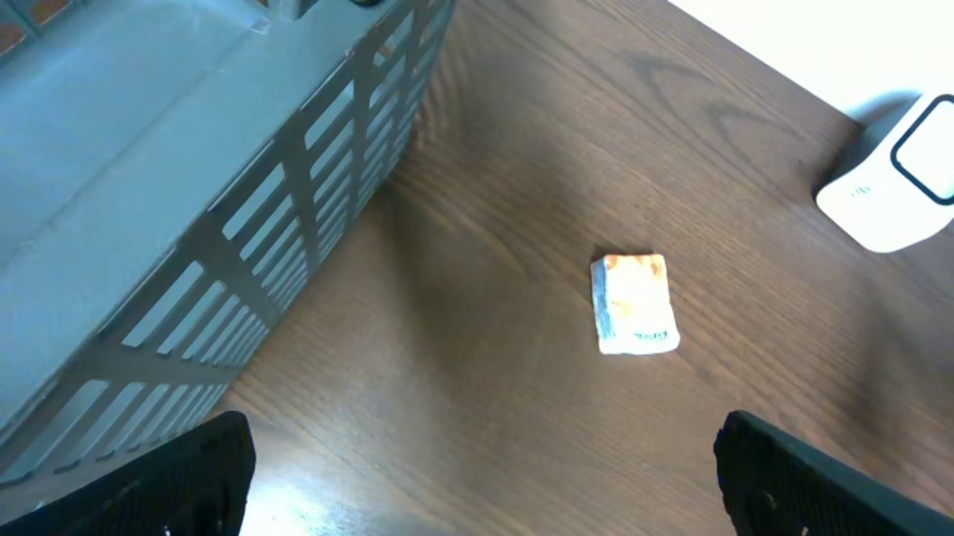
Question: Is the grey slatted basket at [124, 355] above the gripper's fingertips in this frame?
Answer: yes

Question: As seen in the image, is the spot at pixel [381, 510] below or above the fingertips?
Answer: below

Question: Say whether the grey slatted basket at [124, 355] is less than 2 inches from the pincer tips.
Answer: no

